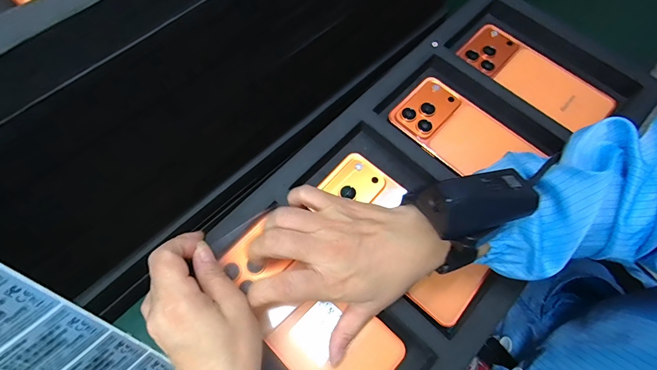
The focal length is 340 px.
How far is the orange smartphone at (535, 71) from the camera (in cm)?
37.5
